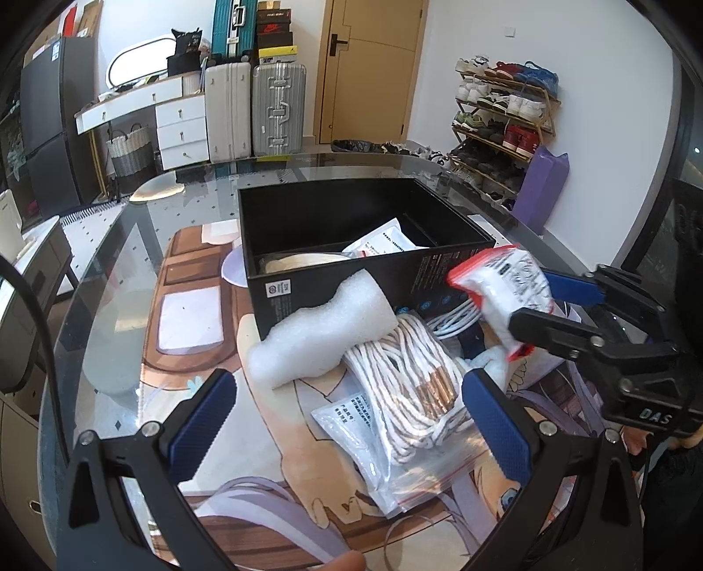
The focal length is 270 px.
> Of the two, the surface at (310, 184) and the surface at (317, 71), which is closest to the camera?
Pretty sure it's the surface at (310, 184).
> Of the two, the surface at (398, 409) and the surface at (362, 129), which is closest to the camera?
Pretty sure it's the surface at (398, 409).
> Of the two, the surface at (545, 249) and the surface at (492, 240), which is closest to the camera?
Pretty sure it's the surface at (492, 240).
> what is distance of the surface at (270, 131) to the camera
The depth is 59.4 inches.
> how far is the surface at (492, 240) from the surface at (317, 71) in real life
About 92.1 inches apart.
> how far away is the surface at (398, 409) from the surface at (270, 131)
roughly 73.5 inches
